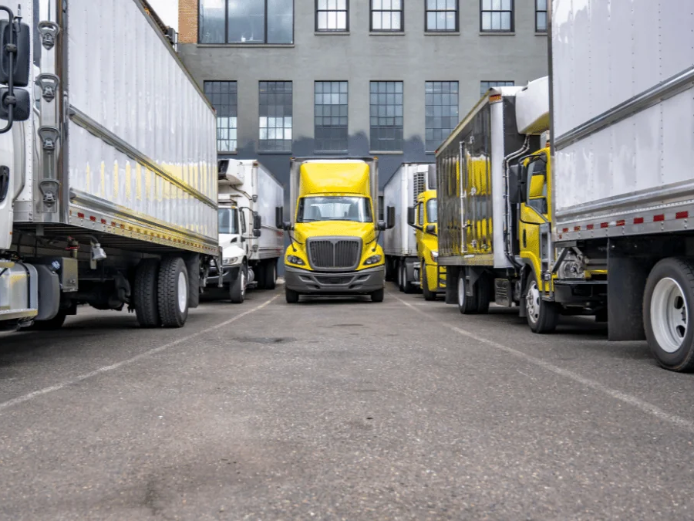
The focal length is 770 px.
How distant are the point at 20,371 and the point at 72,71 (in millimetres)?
2842

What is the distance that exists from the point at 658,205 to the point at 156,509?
5.04 meters

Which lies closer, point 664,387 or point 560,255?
point 664,387

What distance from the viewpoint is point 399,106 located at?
37.4 metres

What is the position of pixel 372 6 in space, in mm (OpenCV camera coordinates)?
(1254, -12363, 37539)

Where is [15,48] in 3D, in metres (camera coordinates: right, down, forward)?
(-2.42, -1.55, 5.56)

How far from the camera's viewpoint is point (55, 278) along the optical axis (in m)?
7.35

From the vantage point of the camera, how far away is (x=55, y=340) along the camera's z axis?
372 inches

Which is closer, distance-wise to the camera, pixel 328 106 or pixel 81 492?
pixel 81 492

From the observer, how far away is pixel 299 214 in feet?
63.0

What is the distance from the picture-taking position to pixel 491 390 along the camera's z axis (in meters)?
5.70

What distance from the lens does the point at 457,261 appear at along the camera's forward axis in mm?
14427

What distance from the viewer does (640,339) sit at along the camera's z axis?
730 centimetres

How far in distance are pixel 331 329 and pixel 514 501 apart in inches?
303

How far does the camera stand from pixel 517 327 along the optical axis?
1132 centimetres

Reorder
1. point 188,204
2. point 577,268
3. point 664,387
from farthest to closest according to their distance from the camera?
point 188,204 → point 577,268 → point 664,387

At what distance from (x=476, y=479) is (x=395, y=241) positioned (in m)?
21.4

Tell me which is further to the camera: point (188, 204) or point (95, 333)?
point (188, 204)

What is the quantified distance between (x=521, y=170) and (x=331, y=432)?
7007 mm

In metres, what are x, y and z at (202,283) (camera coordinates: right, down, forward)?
(-2.71, 0.43, 14.37)

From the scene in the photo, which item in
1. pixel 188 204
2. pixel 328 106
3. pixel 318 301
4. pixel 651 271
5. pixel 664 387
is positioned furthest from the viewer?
pixel 328 106

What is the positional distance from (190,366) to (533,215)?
564 cm

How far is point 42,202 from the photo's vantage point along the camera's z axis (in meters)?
6.81
